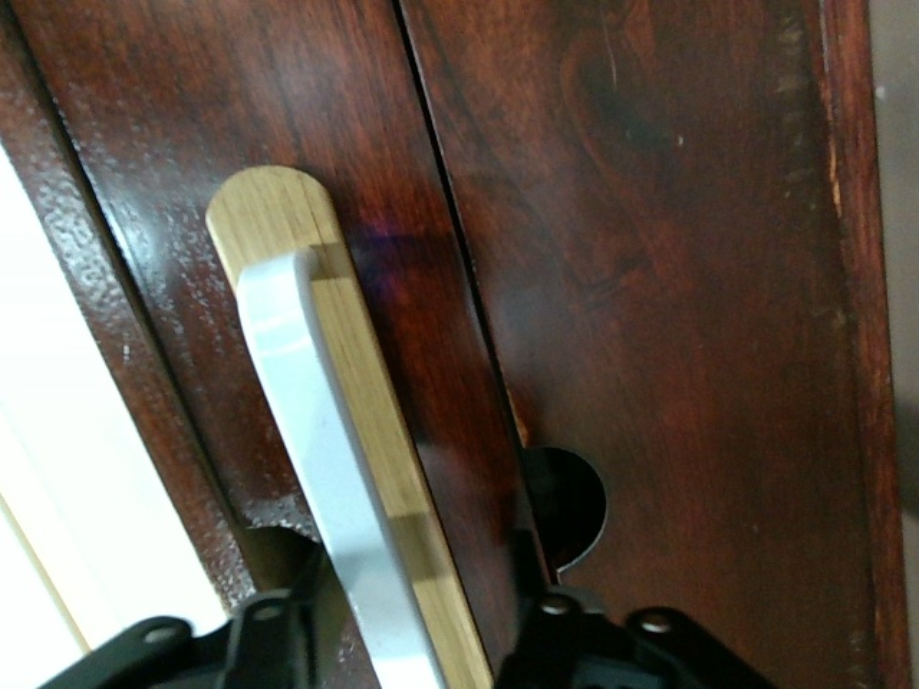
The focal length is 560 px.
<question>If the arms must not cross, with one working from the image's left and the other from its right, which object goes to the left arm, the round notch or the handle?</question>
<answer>The handle.</answer>
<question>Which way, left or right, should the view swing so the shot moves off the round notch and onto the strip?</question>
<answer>Left.</answer>
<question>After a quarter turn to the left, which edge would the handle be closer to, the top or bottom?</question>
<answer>Bottom.</answer>
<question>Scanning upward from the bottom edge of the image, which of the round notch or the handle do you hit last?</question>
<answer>The handle.</answer>
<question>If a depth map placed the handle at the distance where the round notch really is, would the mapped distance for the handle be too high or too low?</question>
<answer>Too high.</answer>
